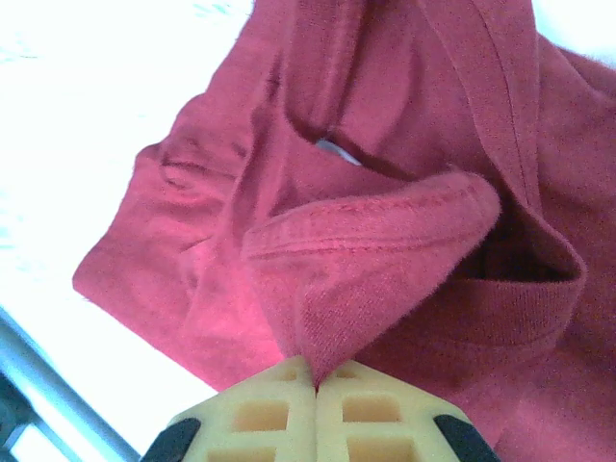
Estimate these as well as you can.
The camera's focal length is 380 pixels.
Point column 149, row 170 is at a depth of 220 mm.
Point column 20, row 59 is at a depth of 262 mm.
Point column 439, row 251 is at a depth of 100 mm.
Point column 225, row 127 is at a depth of 213 mm.
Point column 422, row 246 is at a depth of 99 mm.
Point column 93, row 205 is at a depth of 237 mm.
